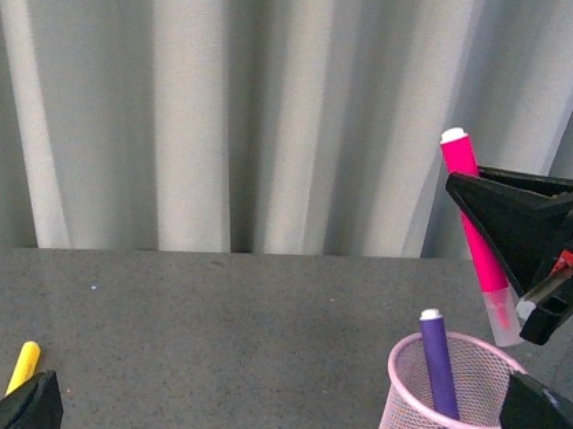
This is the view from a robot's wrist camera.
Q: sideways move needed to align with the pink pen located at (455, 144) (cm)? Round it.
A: It comes to 11 cm right.
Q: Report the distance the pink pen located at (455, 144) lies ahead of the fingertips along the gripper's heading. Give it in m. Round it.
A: 0.20 m along the approach axis.
